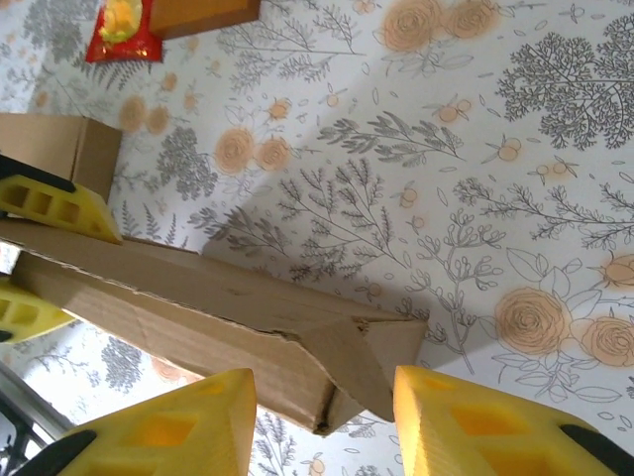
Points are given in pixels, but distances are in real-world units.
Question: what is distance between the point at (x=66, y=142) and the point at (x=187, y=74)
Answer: Around 136 millimeters.

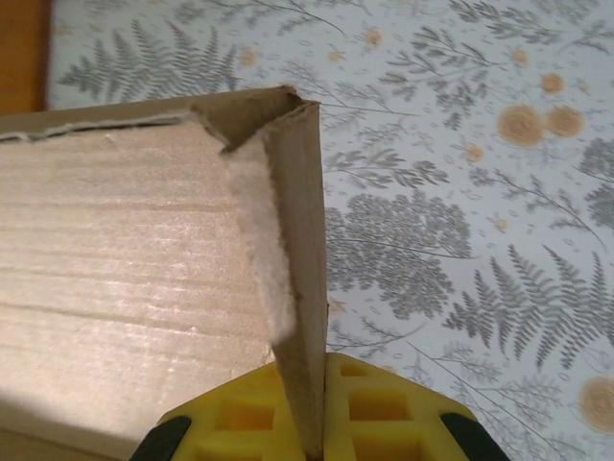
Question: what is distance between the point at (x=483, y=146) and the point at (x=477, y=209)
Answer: Around 59 millimeters.

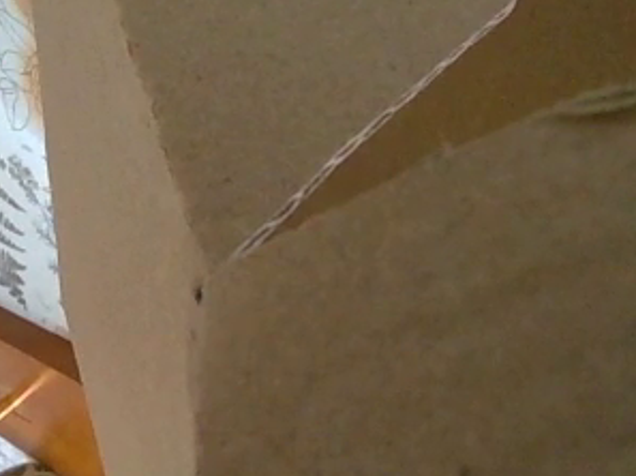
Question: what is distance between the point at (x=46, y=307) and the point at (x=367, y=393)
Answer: Around 365 millimeters.

